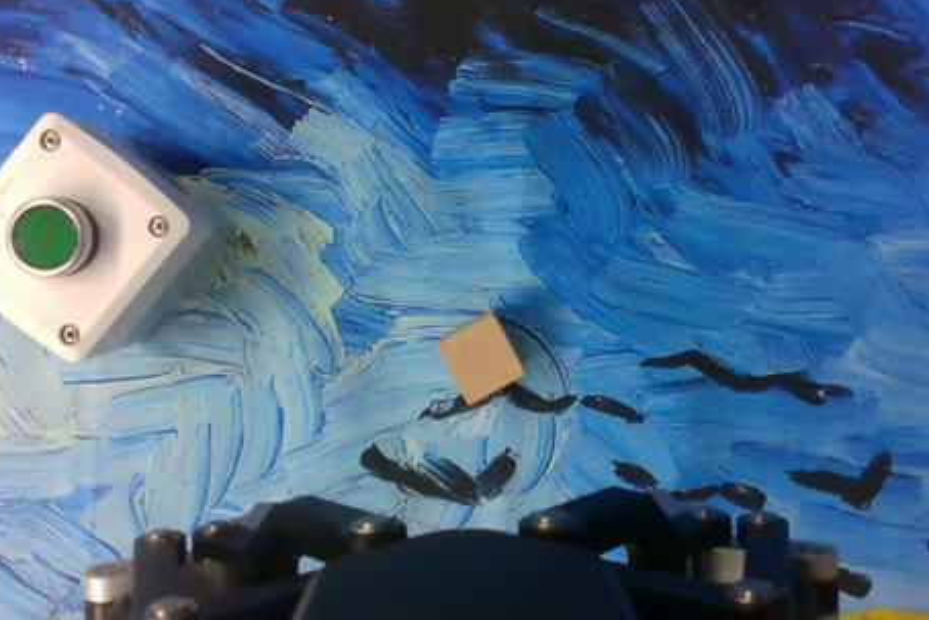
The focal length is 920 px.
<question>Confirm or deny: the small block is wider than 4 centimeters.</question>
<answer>No</answer>
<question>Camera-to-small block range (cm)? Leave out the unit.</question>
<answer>39.3</answer>
